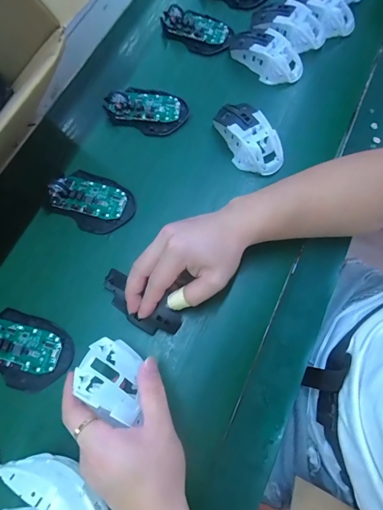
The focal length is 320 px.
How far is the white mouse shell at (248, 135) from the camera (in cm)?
43.1
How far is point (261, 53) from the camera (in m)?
0.458
